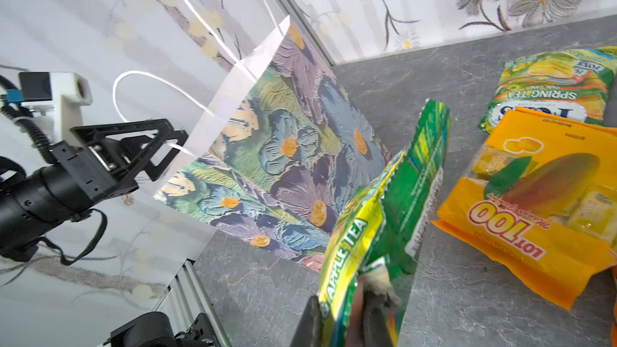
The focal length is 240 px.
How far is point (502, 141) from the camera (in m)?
0.283
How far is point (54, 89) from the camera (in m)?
0.260
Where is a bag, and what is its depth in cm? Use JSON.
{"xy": [290, 153], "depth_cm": 23.2}
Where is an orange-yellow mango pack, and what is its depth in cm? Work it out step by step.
Pixel: (548, 200)
Edge pixels: (508, 267), (603, 127)
Span in pixels = sqrt((603 - 508)**2 + (267 - 127)**2) = 169 px
Physical span ~ 16.1 cm
Depth = focal length * physical span / span in pixels = 240 * 16.1 / 169 = 22.9 cm
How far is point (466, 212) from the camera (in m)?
0.260
